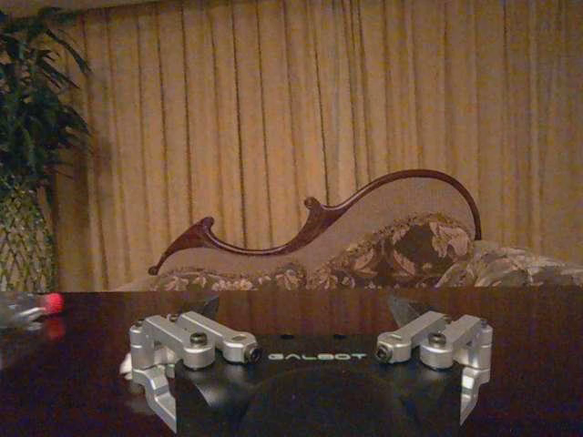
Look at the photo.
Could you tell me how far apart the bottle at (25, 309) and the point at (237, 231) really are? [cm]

Approximately 189.9 centimetres.

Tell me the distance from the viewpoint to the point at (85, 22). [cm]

Close to 246.5 centimetres.

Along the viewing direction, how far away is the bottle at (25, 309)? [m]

It's 0.534 metres away.

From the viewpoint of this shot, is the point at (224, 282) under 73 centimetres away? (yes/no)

No.

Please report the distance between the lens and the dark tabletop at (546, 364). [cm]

It's about 34.1 centimetres away.

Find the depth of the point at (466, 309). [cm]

Roughly 50.0 centimetres.

